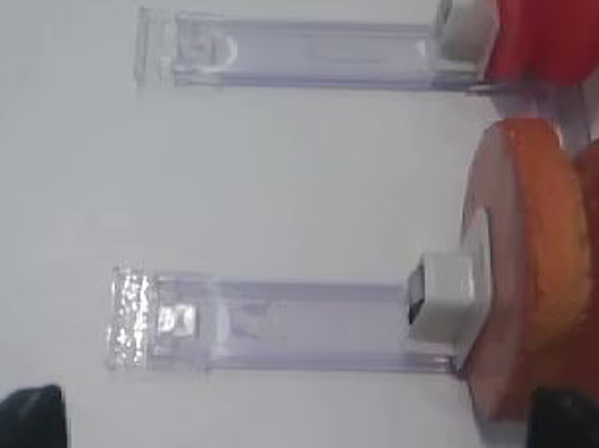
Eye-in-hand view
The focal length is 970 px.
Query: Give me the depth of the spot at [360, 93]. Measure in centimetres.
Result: About 40.8 cm.
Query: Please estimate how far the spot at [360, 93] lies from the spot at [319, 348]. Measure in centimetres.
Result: About 11.7 cm, straight-line.
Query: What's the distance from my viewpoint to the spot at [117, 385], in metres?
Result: Depth: 0.341 m.
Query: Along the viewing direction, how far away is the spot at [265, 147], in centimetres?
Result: That's 39.3 cm.
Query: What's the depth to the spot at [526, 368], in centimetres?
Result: Maybe 27.4 cm.
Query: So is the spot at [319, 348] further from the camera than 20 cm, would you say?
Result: Yes
